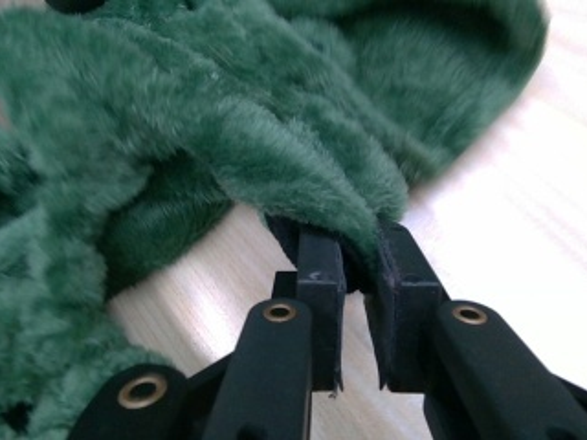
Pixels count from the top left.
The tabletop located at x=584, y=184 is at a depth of 14 cm.
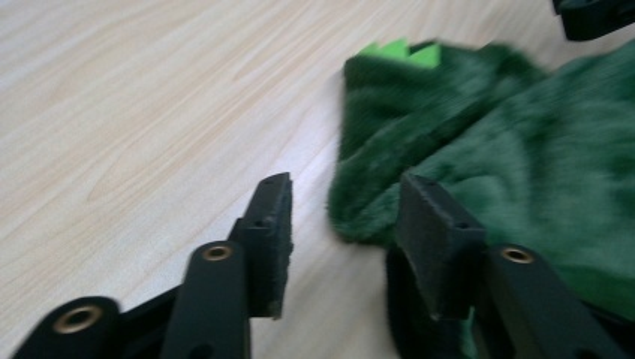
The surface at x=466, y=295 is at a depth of 8 cm.
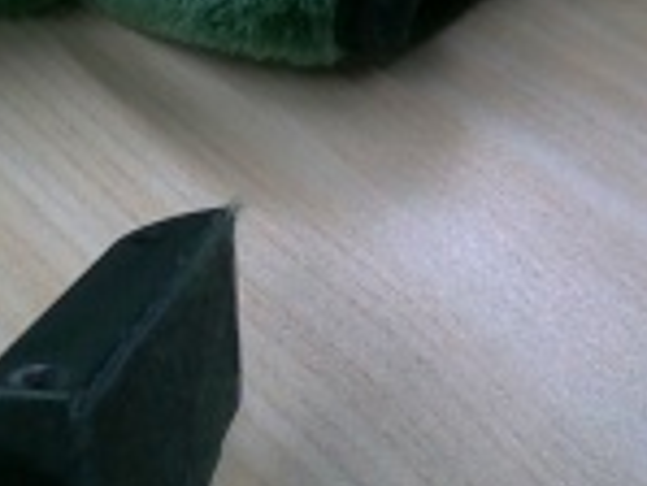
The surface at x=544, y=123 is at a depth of 13 cm.
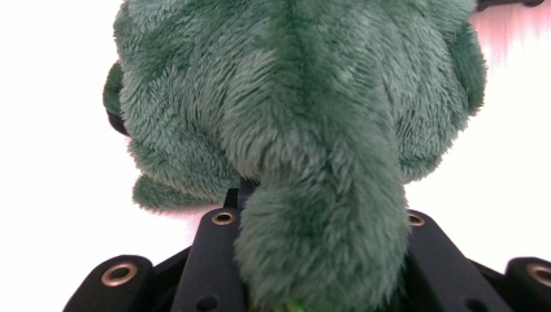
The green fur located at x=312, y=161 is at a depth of 7 cm.
